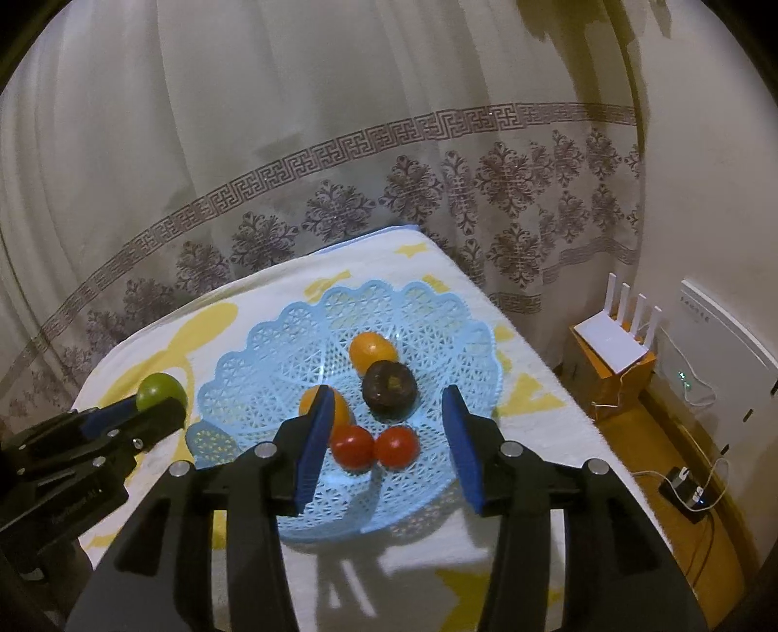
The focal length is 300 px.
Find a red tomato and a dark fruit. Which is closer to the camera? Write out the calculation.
Red tomato: at (398, 446), depth ≈ 16.4 cm
Dark fruit: at (390, 391), depth ≈ 19.7 cm
Compare the depths: 16.4 < 19.7
Closer: red tomato
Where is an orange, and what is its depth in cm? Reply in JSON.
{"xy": [368, 347], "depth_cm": 22.7}
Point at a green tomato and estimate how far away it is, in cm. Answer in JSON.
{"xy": [158, 387], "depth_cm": 12.9}
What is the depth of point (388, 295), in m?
0.259
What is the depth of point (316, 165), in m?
0.484
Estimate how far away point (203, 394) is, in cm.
19.5
